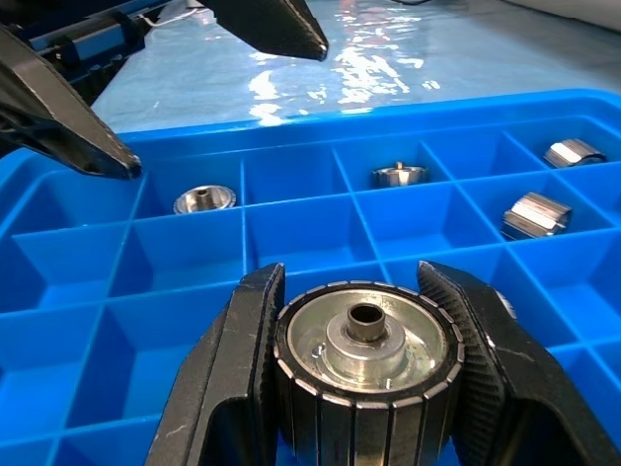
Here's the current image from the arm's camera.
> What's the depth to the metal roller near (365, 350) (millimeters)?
66
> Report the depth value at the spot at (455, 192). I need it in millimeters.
196
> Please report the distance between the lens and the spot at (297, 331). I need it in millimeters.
74
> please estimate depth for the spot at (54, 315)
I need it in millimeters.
143
